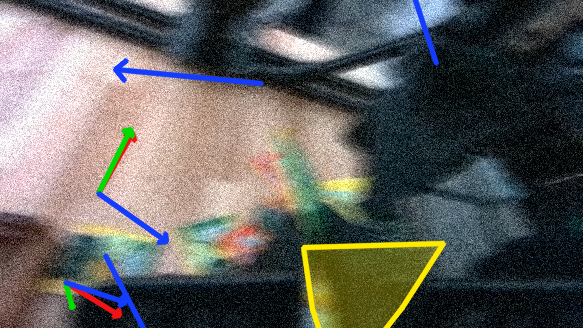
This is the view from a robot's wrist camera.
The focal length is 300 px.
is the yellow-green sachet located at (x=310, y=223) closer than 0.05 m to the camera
No.

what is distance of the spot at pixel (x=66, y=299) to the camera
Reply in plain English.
Looks like 0.259 m.

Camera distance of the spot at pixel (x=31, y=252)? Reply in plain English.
It's about 0.228 m away.

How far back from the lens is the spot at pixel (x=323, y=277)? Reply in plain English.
Its depth is about 0.090 m.

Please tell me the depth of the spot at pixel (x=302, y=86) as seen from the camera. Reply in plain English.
Looks like 0.517 m.

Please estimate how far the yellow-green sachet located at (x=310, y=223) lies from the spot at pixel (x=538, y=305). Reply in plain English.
Straight line: 0.055 m.

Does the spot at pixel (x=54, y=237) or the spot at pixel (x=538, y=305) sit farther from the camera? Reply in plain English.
The spot at pixel (x=54, y=237) is more distant.

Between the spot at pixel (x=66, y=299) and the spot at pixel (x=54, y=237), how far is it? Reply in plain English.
I'd say 0.057 m.

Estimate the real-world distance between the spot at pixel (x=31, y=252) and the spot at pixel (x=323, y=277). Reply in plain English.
About 0.256 m.

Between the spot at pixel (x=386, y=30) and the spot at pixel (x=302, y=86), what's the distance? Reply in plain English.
My estimate is 2.586 m.

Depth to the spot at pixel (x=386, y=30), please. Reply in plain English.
Roughly 2.697 m from the viewpoint.

